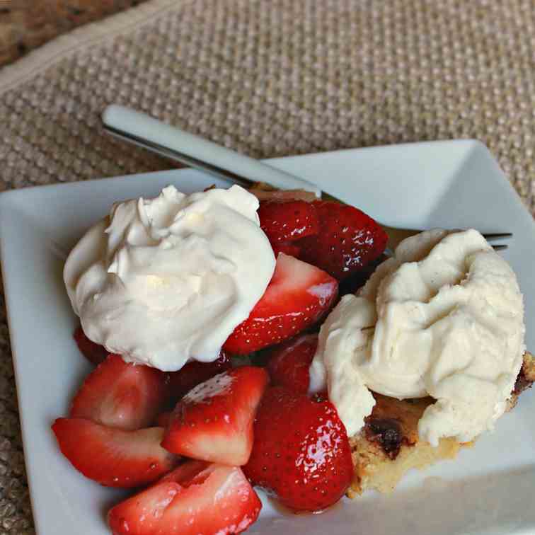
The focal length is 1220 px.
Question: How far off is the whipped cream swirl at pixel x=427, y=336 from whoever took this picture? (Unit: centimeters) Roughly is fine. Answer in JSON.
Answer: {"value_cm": 38}

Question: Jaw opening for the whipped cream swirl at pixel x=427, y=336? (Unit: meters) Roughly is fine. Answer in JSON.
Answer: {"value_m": 0.07}

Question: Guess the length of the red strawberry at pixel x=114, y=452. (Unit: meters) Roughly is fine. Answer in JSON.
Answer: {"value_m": 0.04}

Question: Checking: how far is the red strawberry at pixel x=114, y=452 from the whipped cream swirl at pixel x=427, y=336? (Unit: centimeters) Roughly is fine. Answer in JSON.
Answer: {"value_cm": 10}

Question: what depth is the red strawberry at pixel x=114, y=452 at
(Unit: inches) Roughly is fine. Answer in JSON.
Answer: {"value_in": 15}

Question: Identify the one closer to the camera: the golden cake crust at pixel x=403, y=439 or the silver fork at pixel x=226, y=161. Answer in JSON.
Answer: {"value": "golden cake crust"}

